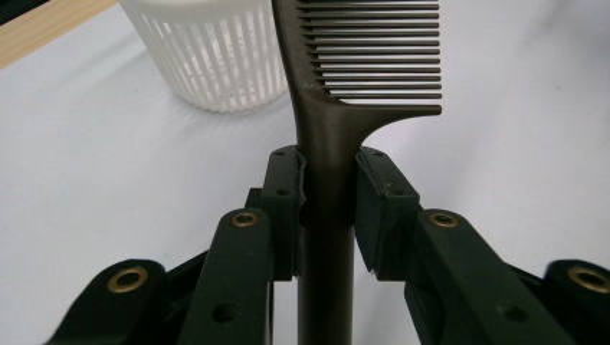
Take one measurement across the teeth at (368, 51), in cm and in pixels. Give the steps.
True size ≈ 4.2 cm
Endpoints: (308, 51), (439, 51)
Size in pixels = 439 − 308 = 131 px
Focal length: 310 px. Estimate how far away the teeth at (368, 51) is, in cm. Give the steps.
Distance from the camera = focal length × true size ÷ size in pixels = 310 × 4.2 ÷ 131 = 9.9 cm
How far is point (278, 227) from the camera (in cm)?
7.8
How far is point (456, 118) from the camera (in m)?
0.23
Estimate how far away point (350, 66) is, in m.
0.10
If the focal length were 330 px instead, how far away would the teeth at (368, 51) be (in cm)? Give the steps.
Distance from the camera = focal length × true size ÷ size in pixels = 330 × 4.2 ÷ 131 = 10.6 cm
